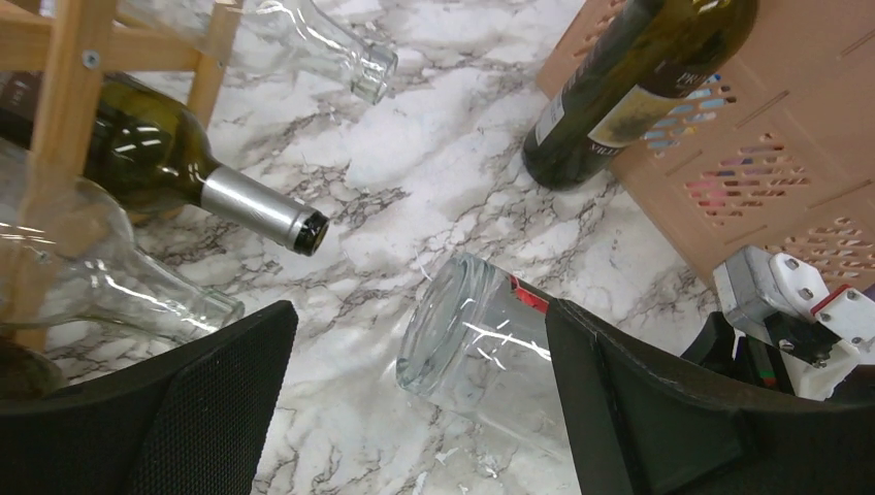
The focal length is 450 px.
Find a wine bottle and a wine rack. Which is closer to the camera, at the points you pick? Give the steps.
Wine bottle: pixel (670, 40), depth: about 26.9 cm
Wine rack: pixel (74, 45), depth: about 18.1 cm
Compare the depths: 18.1 < 26.9
Closer: wine rack
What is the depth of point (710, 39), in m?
0.264
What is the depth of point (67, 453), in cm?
5.6
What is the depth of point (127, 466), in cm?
6.7
